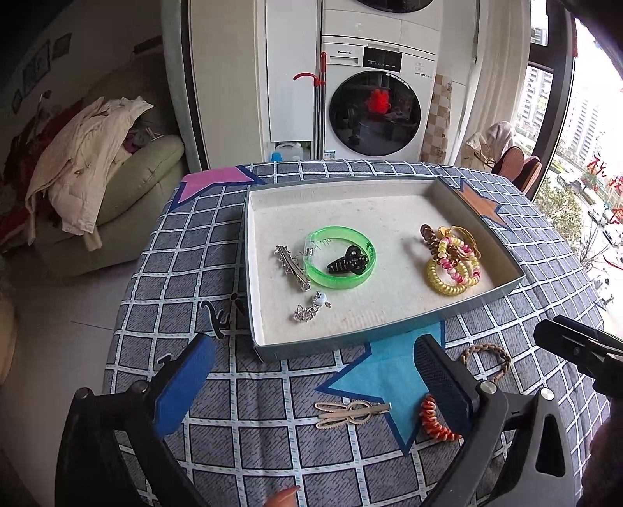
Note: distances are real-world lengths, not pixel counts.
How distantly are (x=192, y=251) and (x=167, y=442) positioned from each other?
0.699ft

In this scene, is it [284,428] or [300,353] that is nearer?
[284,428]

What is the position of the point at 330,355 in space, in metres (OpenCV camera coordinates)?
(0.013, 0.072, 0.185)

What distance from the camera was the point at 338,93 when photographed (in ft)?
3.11

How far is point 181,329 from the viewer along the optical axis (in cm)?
19.8

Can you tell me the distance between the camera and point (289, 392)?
163mm

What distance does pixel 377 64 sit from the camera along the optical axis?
825mm

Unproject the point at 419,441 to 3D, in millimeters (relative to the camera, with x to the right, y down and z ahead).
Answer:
(80, 132, 134)

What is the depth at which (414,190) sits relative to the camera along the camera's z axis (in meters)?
0.34

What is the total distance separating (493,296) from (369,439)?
0.620ft

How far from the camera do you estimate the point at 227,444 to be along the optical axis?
13.3 cm

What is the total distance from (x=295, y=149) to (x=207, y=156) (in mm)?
505

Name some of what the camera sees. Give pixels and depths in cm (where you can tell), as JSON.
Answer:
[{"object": "rose-gold hair clip", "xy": [351, 414], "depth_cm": 15.0}, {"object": "orange coil tie", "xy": [433, 421]}, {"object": "washing machine", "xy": [376, 113], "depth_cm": 102.4}, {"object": "shallow grey-blue tray", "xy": [389, 330], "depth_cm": 17.6}, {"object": "brown braided tie", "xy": [487, 361]}, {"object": "green bangle", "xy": [339, 257]}]

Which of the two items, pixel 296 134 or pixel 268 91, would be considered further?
pixel 296 134

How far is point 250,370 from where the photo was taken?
17.4 cm

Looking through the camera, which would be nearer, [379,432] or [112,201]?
[379,432]

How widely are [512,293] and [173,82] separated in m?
1.21

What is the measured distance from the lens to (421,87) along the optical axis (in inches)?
35.25
